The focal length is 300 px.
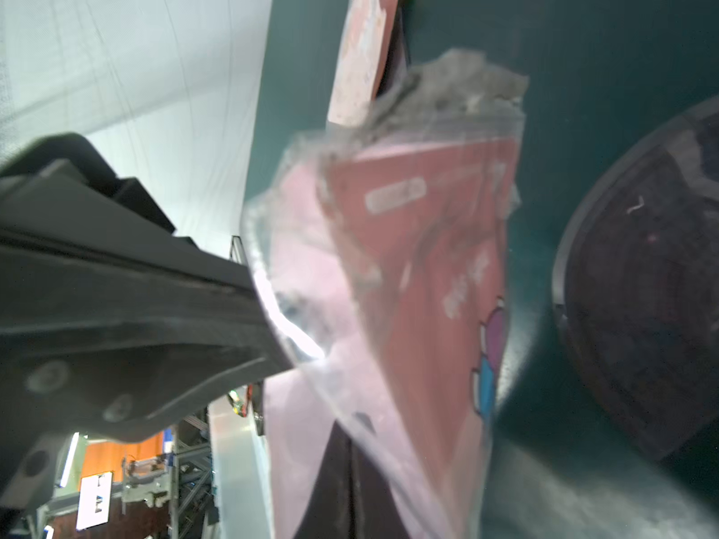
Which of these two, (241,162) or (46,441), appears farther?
(241,162)

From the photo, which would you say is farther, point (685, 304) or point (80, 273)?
point (685, 304)

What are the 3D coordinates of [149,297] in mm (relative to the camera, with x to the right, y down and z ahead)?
(-46, 6, 63)

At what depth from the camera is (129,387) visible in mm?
78

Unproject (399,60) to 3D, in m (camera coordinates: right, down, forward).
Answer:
(0.026, -0.128, 0.199)

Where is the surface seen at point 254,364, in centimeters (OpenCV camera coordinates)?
(-2.8, 2.3, 7.9)

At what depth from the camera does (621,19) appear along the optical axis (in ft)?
0.347

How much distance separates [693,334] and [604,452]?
0.142ft

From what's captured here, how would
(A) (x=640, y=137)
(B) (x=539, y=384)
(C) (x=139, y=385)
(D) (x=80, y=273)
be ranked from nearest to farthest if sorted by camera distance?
(D) (x=80, y=273) → (C) (x=139, y=385) → (A) (x=640, y=137) → (B) (x=539, y=384)

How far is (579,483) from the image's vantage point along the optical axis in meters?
0.109

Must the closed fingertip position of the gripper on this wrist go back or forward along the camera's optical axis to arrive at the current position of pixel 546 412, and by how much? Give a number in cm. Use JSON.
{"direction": "forward", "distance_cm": 2.3}

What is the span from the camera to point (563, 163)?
118 mm

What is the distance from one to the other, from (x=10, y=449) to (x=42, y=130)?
1.957ft

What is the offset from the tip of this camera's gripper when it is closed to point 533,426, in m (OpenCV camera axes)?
(0.068, 0.006, 0.027)

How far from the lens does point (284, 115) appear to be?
1.290 ft

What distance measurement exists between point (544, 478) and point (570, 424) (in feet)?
0.075

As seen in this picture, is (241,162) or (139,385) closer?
(139,385)

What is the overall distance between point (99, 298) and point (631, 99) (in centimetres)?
15.9

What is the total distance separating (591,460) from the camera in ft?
0.350

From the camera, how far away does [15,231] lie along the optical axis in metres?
0.061

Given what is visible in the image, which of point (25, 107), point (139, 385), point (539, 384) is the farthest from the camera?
point (25, 107)

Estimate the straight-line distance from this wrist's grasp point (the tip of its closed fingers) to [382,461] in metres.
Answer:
0.029

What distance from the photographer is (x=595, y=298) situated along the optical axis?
108 mm

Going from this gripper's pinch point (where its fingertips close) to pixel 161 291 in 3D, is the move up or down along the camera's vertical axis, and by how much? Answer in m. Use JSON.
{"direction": "up", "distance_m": 0.045}

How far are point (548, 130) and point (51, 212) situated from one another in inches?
6.33

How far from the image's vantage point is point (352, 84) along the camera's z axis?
0.233 meters

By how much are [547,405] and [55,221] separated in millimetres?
160
